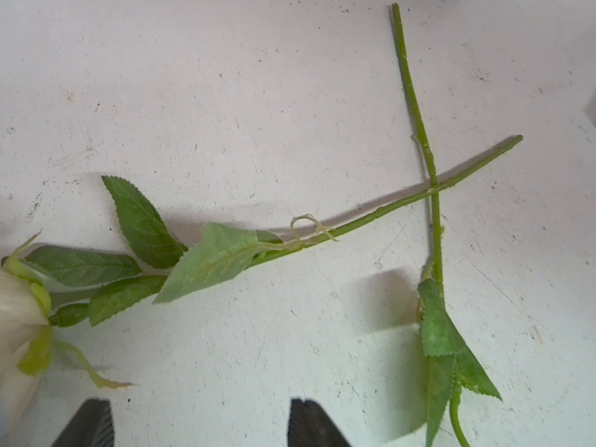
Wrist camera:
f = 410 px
Between the point at column 547, row 434 and the point at column 271, row 259, the nearer to the camera turns out to be the point at column 271, row 259.
In camera coordinates, the point at column 517, row 364 has a depth of 29 cm.
Seen from the camera, the point at column 167, row 360 lies at a depth of 19 cm.
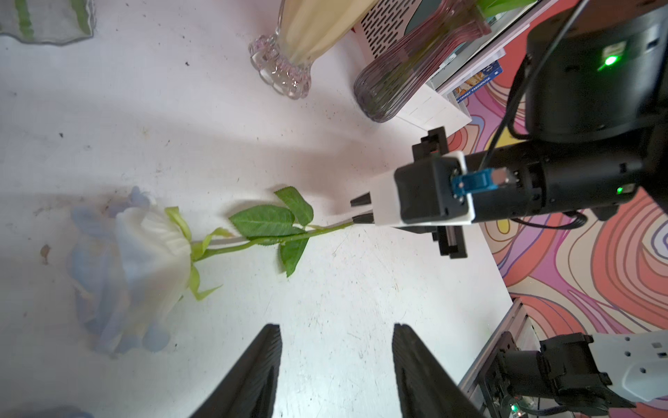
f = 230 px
Between the point at column 482, row 193 and the point at column 334, row 64, the nearer to the camera turns out to be the point at column 482, row 193.
In camera coordinates, the point at column 242, row 126 has a depth of 25 cm.
Seen from the camera, the point at column 404, row 319 lies at a depth of 31 cm.
